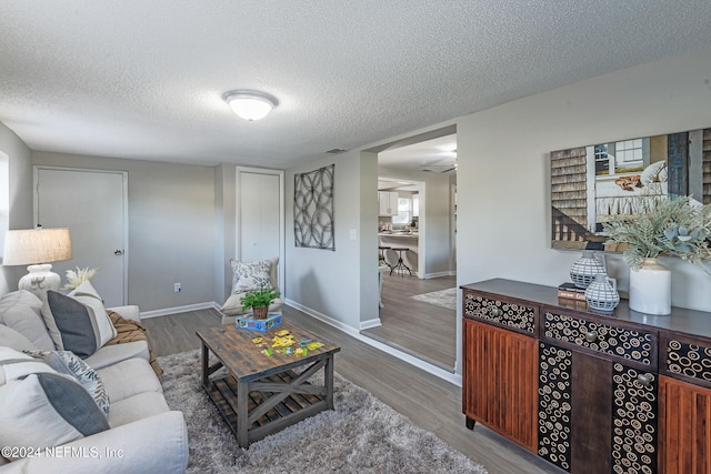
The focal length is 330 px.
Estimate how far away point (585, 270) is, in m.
1.869
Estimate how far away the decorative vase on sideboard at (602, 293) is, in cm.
162.6
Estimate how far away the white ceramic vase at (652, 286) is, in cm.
157.5
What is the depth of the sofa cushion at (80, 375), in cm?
139.8
